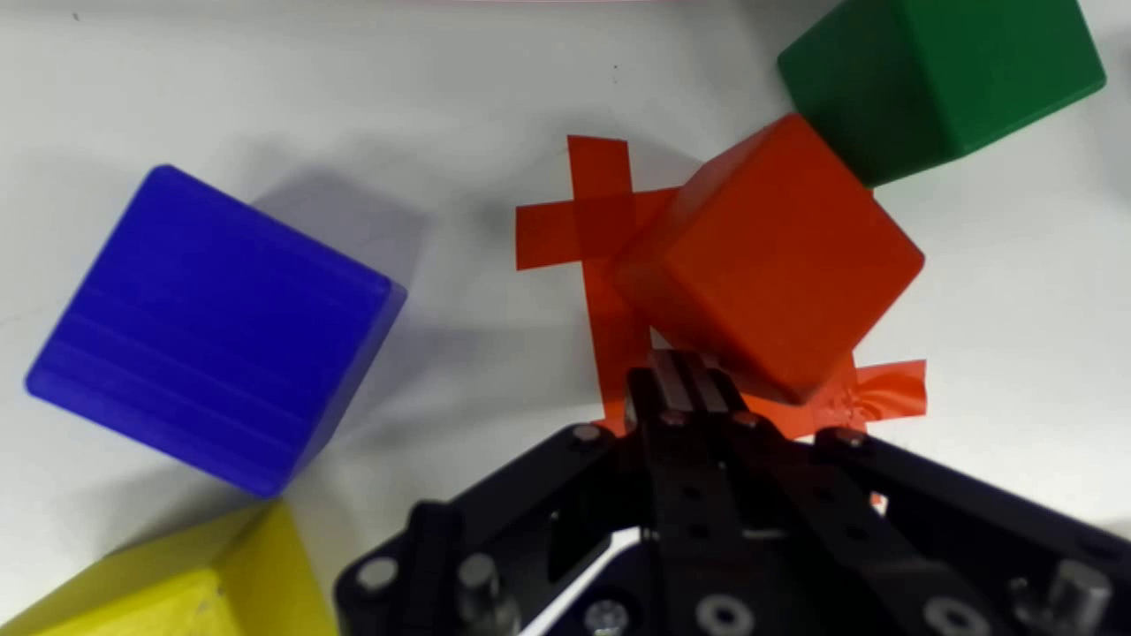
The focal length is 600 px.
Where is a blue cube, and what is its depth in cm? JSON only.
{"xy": [209, 350], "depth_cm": 11.5}
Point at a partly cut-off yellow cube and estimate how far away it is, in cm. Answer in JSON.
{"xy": [214, 581], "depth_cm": 11.5}
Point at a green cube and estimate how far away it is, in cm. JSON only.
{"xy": [921, 76], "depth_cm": 14.5}
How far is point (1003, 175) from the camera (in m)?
0.206
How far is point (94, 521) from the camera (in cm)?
15.6
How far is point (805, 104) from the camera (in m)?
0.187
